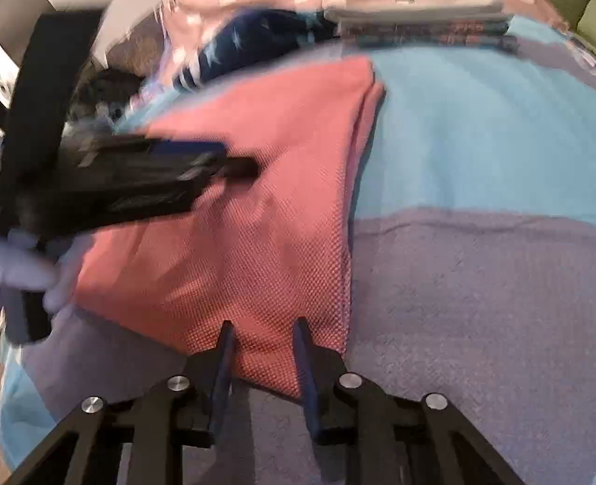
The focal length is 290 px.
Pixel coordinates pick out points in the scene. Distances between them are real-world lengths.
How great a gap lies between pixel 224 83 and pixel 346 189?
15.27 inches

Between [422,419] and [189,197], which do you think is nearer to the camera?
[422,419]

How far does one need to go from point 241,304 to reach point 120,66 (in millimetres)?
1654

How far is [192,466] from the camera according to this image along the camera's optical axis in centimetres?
9.6

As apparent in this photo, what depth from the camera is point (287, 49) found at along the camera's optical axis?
1.125ft

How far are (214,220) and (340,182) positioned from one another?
0.261 feet

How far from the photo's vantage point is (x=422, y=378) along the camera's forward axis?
3.66 inches

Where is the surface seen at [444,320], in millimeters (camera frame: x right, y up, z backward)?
(61, -31, -103)

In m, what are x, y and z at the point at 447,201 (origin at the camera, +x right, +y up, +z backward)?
(0.078, 0.022, -0.134)

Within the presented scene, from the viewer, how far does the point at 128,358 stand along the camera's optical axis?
14.6cm

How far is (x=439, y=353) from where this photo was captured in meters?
0.096

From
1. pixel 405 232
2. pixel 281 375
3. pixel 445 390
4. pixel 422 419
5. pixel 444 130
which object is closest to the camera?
pixel 422 419

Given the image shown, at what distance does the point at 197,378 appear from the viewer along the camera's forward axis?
0.264 ft

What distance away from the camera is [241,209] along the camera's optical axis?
165 mm

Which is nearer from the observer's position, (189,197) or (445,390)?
(445,390)

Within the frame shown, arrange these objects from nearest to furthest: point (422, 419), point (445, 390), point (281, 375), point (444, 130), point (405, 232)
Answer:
1. point (422, 419)
2. point (445, 390)
3. point (281, 375)
4. point (405, 232)
5. point (444, 130)

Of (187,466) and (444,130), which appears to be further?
(444,130)

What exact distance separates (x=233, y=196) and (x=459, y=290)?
13.7 cm

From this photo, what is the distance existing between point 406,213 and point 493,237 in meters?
0.047

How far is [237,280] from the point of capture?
14.3 centimetres

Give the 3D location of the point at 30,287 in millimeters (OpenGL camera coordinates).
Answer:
(-130, -20, -92)

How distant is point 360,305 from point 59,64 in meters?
0.160

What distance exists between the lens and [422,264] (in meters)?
0.121
